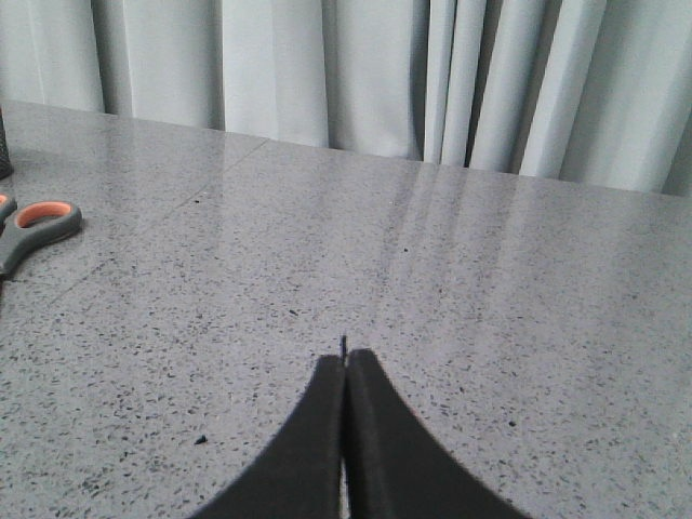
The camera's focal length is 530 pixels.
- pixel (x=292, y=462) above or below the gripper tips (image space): Below
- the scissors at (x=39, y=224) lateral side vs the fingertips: Left
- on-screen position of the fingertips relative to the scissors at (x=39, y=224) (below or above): Below
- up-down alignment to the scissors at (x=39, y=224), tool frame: Down by 40 millimetres
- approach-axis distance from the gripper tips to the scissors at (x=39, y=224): 245 millimetres
